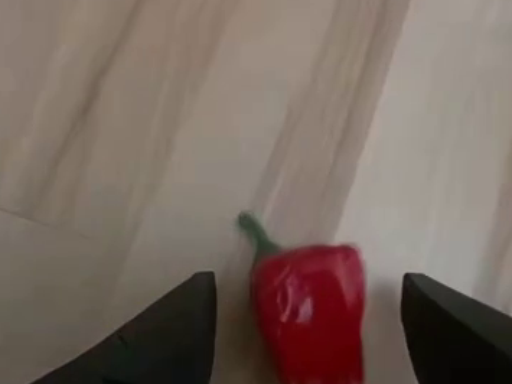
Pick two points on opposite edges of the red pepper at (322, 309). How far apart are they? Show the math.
Physical size ≈ 2.3 cm
Edges: (259, 321), (364, 302)
Size in the image = √((364 - 259)² + (321 - 302)²) = 107 px
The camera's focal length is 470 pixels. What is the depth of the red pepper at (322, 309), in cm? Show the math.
Depth = focal length · physical size / size in the image = 470 · 2.3 / 107 = 10.1 cm
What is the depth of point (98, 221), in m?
0.12
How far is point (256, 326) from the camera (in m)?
0.11
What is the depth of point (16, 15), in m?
0.13
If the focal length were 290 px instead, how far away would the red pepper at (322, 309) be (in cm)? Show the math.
Depth = focal length · physical size / size in the image = 290 · 2.3 / 107 = 6.2 cm
